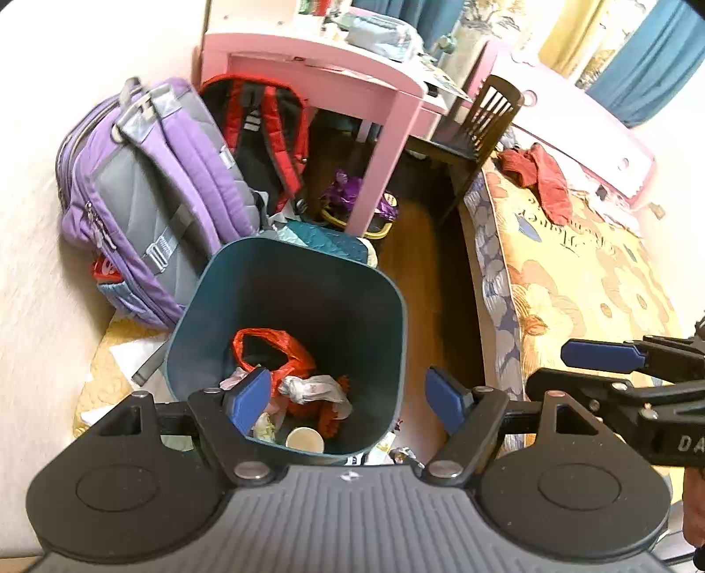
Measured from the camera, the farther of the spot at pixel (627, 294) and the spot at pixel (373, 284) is the spot at pixel (627, 294).
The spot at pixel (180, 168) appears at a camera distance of 41.1cm.
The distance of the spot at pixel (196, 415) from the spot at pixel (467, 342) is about 124.1cm.
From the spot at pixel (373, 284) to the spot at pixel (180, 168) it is 32.3cm.
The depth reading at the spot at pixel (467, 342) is 120.5cm.
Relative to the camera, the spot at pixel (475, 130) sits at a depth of 133.3cm.
